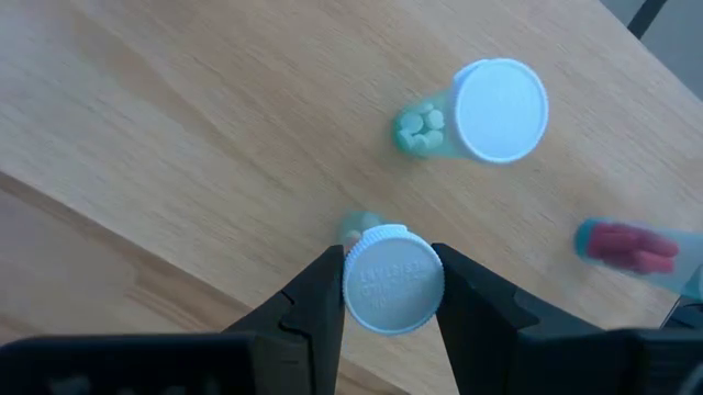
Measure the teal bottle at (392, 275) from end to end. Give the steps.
Actual span ≈ 2.7 cm
Opposite edges: (388, 222), (397, 333)
Apparent span = sqrt((397 - 388)^2 + (333 - 222)^2) = 111 px
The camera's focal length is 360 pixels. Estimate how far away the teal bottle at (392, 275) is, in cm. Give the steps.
Distance from the camera = focal length * actual span / apparent span = 360 * 2.7 / 111 = 8.8 cm
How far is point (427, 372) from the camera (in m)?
0.163
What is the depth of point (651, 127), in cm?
17.1
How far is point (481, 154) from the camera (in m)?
0.088
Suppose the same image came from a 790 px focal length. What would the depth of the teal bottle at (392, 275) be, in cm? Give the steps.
Distance from the camera = focal length * actual span / apparent span = 790 * 2.7 / 111 = 19.2 cm
